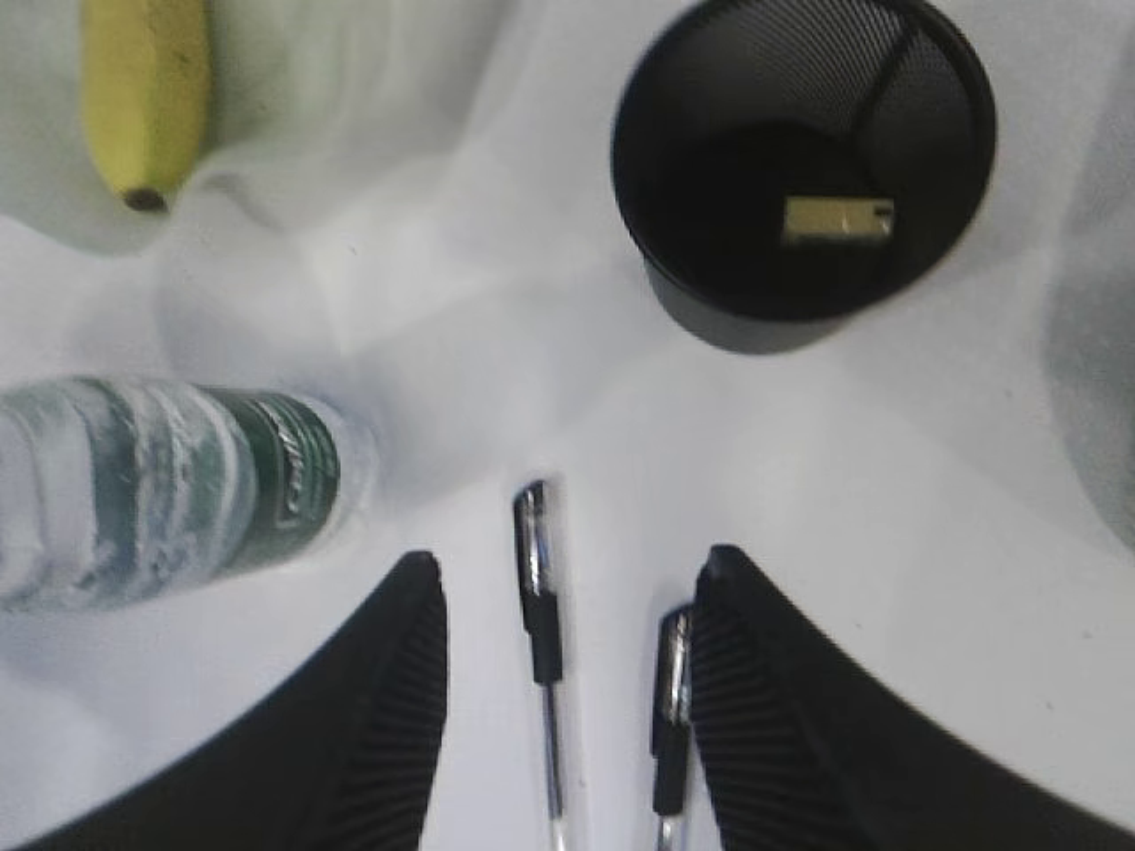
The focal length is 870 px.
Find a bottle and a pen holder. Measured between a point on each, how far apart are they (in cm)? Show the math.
Bottle: at (178, 486), depth ≈ 20.5 cm
Pen holder: at (800, 169), depth ≈ 28.5 cm
Offset across the image ≈ 19.2 cm
Depth offset = 28.5 - 20.5 = 8.0 cm
Straight-line distance = sqrt(offset across the image^2 + depth offset^2) = sqrt(19.2^2 + 8.0^2) = 20.8 cm
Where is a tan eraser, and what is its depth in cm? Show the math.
Location: (837, 218)
Edges: (784, 220), (892, 220)
Size in the image = 892 - 784 = 108 px
Real size ≈ 3.1 cm
Distance from the camera = focal length * real size / size in the image = 870 * 3.1 / 108 = 25.0 cm
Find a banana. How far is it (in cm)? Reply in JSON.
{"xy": [148, 87], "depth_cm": 28.5}
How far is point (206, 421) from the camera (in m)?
0.221
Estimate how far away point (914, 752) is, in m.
0.071
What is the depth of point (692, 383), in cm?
29.4
